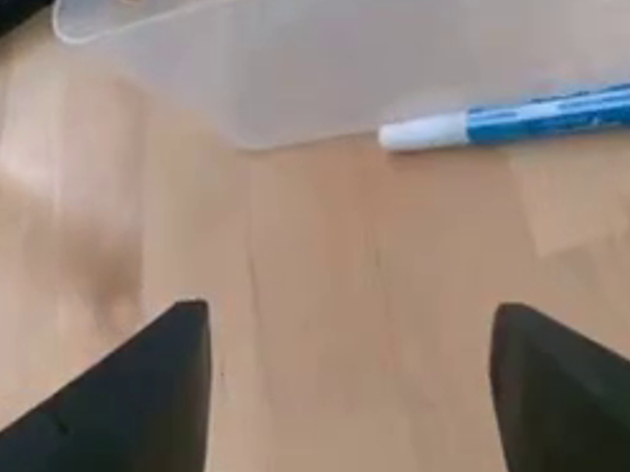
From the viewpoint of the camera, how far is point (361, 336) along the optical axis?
24.8cm

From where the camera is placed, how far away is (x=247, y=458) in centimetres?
25.0

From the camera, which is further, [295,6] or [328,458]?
[328,458]

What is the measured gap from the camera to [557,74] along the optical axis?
24.3 cm

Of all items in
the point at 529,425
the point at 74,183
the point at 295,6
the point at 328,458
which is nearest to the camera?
the point at 529,425

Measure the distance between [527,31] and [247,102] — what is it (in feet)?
0.31

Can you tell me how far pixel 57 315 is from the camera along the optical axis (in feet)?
1.07

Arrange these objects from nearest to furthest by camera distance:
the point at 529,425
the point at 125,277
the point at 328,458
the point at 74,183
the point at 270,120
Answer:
1. the point at 529,425
2. the point at 328,458
3. the point at 270,120
4. the point at 125,277
5. the point at 74,183

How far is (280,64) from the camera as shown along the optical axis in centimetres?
24.6

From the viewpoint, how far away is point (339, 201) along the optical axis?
275 millimetres

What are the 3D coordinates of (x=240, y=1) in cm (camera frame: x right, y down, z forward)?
(-2.0, -6.3, 21.6)

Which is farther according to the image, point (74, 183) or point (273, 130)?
point (74, 183)

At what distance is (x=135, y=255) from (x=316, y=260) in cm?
8.4

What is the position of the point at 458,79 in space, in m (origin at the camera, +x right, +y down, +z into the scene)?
(0.043, -0.047, 0.247)

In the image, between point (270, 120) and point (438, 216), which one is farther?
point (270, 120)

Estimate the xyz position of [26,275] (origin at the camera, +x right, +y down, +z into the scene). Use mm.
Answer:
(-124, 17, 347)

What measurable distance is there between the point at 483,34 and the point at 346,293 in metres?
0.09

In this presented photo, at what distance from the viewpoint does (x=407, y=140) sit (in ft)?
0.86

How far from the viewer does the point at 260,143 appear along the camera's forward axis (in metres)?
0.30

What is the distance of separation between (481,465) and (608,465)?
14.1 cm

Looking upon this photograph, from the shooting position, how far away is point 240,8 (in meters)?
0.22

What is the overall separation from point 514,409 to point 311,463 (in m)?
0.15

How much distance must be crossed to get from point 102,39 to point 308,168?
8.5 cm
